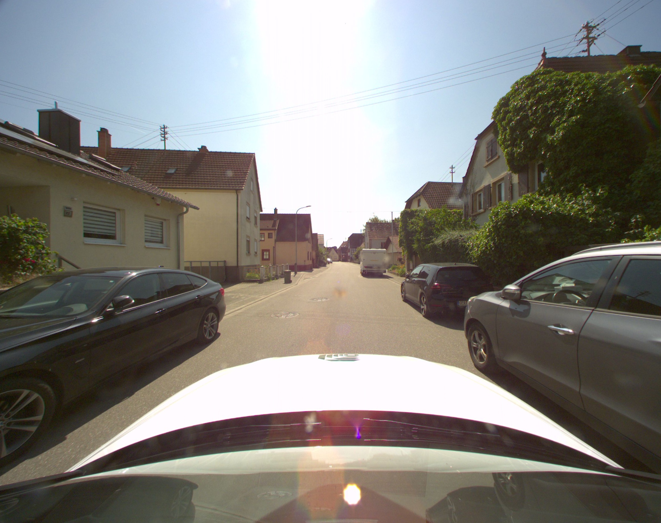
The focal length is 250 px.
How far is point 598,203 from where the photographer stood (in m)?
6.11

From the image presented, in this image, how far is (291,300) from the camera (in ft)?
33.0

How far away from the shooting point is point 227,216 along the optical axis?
17.6 m

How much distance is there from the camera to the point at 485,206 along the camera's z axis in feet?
42.2

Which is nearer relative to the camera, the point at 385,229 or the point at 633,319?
the point at 633,319

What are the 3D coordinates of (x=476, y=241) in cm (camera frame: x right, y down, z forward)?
(460, -60, 804)

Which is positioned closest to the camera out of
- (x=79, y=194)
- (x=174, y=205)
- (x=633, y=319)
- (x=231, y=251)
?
(x=633, y=319)

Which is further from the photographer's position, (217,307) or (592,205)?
(592,205)

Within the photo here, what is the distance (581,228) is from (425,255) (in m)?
8.23

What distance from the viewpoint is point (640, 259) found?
68.9 inches

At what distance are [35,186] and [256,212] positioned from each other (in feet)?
55.2

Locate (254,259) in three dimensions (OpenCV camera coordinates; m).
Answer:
(-7.29, -0.03, 22.33)

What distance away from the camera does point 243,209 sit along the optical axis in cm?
1859

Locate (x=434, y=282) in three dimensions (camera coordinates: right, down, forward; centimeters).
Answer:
(252, 57, 629)

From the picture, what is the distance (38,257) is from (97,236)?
6.01m

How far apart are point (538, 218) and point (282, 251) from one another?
33.7m

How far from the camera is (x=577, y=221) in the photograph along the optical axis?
229 inches

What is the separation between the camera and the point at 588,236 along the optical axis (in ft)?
18.6

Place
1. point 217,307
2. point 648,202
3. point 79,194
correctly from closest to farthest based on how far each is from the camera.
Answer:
1. point 217,307
2. point 648,202
3. point 79,194

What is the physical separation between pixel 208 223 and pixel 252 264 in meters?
5.28

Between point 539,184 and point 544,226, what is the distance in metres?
4.06

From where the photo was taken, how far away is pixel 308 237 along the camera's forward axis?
37.6m

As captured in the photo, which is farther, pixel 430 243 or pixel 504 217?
pixel 430 243
